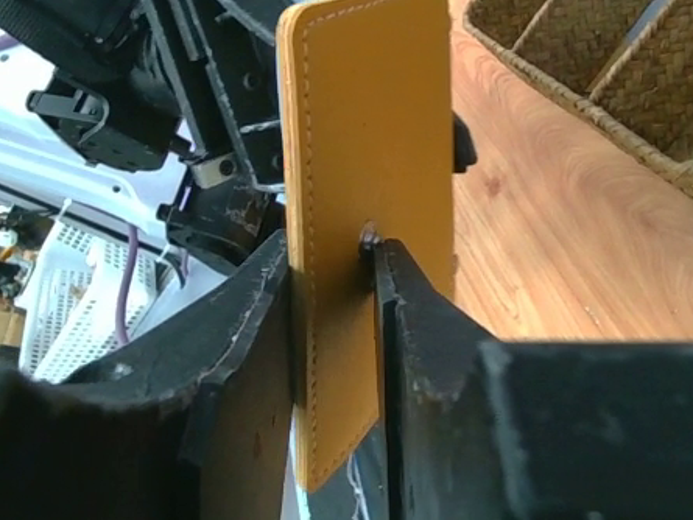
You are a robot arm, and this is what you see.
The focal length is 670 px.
<question>How far in front of the tool tip does the holder at (x=366, y=153) sit along the gripper's pointing direction, ignoring sideways offset (centimeters)?</question>
<answer>0.7 cm</answer>
<question>Tell me if the tool tip is pointed at the holder at (x=366, y=153) with no more than 1 cm of miss.
[A] No [B] Yes</question>
<answer>[A]</answer>
